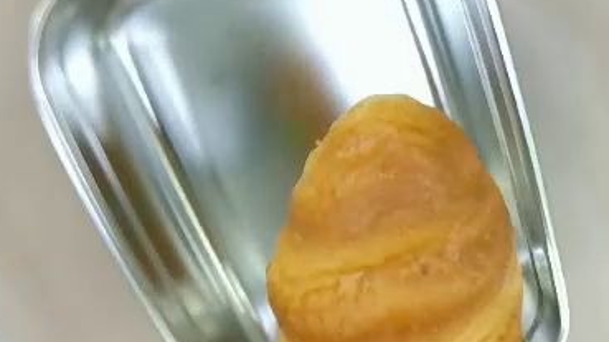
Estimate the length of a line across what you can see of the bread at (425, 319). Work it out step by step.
Physical size ≈ 4.5 cm
Edges: (280, 341), (520, 305)
Size in pixels = √((520 − 280)² + (341 − 305)²) = 243 px
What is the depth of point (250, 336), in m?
0.236
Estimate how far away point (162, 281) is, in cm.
20.7
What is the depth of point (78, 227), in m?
0.221
